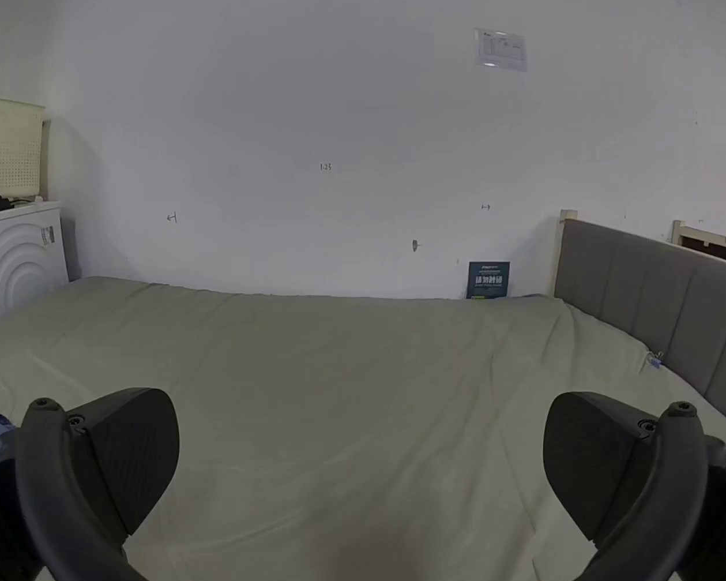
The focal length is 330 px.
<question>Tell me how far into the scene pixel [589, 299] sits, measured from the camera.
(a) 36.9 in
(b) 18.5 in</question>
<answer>(a)</answer>
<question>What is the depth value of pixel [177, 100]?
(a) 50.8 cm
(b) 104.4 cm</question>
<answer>(b)</answer>
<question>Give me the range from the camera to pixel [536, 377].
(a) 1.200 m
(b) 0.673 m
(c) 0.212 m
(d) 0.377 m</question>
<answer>(b)</answer>
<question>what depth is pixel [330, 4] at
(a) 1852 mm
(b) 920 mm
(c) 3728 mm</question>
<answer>(b)</answer>
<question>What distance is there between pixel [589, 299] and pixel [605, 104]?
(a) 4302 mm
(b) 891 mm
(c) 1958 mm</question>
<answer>(b)</answer>
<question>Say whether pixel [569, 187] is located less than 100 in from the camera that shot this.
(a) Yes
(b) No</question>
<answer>(a)</answer>
